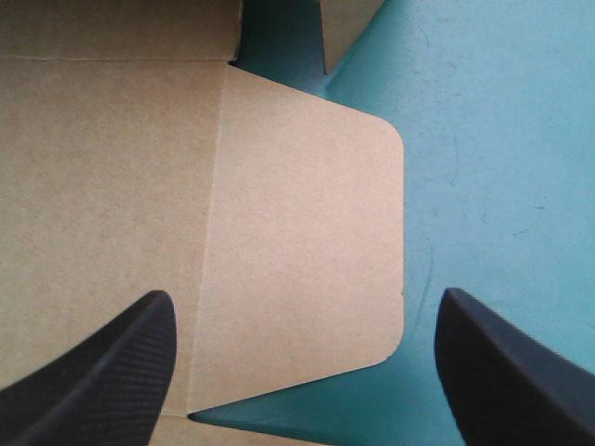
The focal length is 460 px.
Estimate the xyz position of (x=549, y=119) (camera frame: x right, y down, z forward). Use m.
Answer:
(0.130, -0.042, 0.237)

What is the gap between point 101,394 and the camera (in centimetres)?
8.2

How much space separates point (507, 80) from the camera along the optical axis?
0.24 m

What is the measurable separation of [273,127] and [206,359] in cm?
12.2

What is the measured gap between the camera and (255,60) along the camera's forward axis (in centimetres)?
26.0

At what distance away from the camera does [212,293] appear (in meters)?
0.23

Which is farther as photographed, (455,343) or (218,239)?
(218,239)

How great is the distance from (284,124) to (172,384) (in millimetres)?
141

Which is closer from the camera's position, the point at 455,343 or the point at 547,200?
the point at 455,343

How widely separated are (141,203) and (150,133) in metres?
0.04

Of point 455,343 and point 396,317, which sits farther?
point 396,317

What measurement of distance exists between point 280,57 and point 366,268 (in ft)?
0.42

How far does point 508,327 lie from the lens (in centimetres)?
9.7

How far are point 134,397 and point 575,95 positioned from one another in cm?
24.8

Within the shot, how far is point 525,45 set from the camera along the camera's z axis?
0.819 ft

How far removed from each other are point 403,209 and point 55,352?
18.3 centimetres

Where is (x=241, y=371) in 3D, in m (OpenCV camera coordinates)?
(-0.026, 0.079, 0.214)

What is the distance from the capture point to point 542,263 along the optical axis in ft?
0.71

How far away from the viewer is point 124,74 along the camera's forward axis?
261 millimetres

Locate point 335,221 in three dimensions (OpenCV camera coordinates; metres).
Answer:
(0.019, 0.010, 0.231)

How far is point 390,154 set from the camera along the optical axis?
239mm
